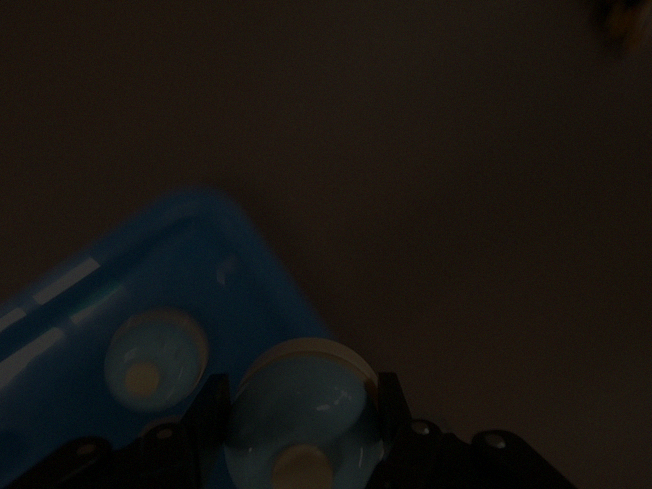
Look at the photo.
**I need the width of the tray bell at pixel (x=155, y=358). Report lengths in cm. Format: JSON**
{"result_cm": 6.1}

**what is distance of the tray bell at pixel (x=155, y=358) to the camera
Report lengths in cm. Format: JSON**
{"result_cm": 23.6}

